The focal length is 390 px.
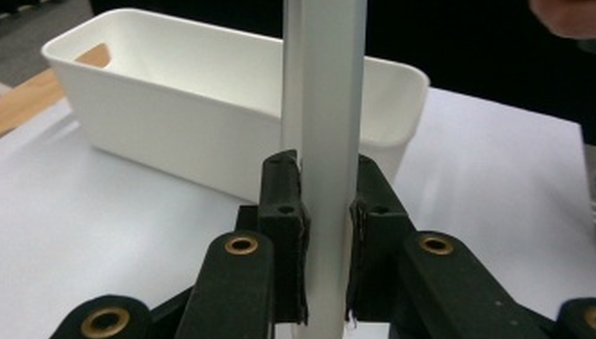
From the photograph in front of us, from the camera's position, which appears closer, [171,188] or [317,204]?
[317,204]

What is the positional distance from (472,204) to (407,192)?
0.05 metres

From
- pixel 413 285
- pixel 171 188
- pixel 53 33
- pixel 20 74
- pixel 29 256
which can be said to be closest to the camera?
pixel 413 285

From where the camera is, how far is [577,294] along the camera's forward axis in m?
0.27

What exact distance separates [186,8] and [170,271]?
1100mm

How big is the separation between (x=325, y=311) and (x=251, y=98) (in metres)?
0.28

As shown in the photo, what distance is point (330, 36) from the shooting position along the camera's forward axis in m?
0.07

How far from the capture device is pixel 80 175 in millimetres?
321

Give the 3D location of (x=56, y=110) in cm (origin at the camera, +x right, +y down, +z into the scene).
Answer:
(-24.5, -5.9, 38.4)

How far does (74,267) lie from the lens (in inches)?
10.15

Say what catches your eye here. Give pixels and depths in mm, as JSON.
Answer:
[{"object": "bin", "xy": [168, 109], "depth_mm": 266}]

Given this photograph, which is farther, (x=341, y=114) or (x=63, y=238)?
(x=63, y=238)

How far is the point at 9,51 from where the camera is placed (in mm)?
1714

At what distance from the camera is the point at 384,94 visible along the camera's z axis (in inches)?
11.91

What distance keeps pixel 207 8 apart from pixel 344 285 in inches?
46.71

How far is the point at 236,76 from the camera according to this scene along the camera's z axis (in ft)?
1.11

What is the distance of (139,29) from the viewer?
34.6 cm

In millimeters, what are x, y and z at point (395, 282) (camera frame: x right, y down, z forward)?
(19, 23, 80)
